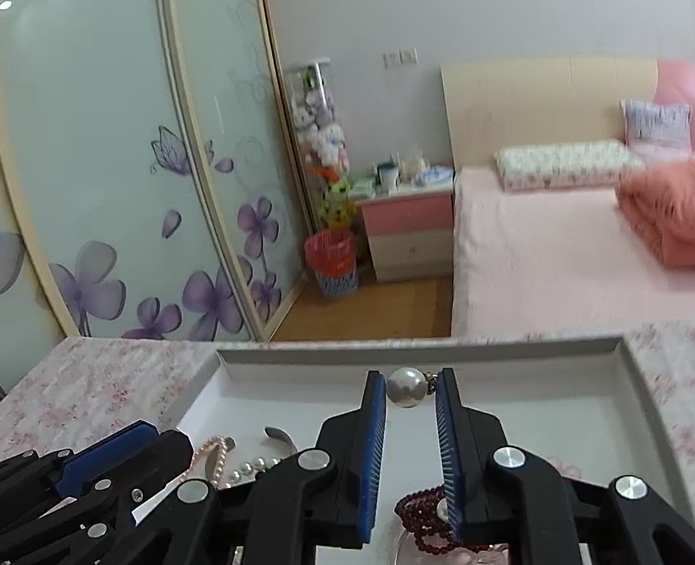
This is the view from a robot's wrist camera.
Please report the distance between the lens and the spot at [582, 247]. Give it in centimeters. About 101.0 centimeters from the camera.
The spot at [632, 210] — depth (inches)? 41.3 inches or so.
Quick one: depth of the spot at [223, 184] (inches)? The camera is 62.2 inches from the spot at [223, 184].
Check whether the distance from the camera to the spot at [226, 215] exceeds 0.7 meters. Yep.
